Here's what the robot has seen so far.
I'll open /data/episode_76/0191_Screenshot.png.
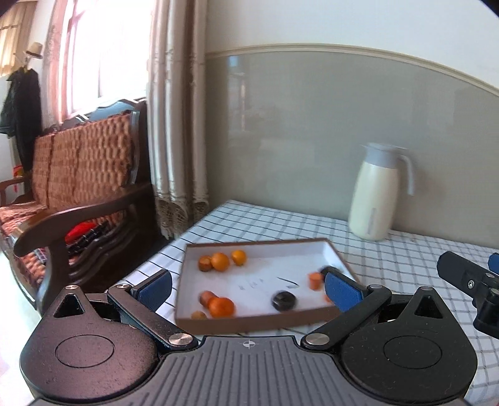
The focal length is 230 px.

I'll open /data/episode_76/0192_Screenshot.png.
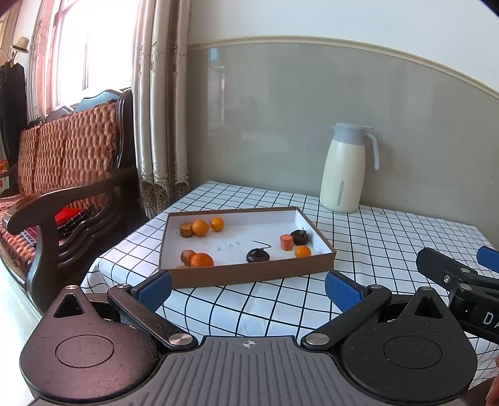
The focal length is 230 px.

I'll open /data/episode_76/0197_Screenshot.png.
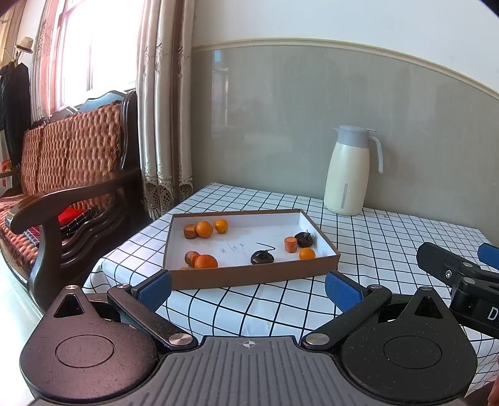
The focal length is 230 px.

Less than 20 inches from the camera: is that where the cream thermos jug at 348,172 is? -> No.
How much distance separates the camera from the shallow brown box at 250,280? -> Roughly 15.6 inches.
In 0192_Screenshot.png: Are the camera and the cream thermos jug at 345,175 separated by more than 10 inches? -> Yes.
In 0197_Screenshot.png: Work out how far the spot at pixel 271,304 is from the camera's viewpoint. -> Roughly 14.2 inches.
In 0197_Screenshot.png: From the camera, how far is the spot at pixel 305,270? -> Roughly 16.3 inches.
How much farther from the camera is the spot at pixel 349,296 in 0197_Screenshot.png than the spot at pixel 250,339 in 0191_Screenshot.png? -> 1.8 inches.
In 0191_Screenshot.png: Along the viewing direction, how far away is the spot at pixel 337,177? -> Roughly 27.1 inches.
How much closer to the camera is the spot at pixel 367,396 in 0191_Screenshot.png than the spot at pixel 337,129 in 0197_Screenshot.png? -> 23.1 inches.
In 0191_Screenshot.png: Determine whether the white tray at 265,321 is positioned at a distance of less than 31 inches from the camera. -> Yes.
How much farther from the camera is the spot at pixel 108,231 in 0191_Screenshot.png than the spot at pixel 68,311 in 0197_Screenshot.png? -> 29.4 inches.
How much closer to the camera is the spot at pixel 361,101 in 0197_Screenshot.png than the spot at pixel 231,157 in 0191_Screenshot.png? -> 6.9 inches.
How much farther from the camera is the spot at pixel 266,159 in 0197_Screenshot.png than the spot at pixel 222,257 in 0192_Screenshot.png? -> 13.7 inches.
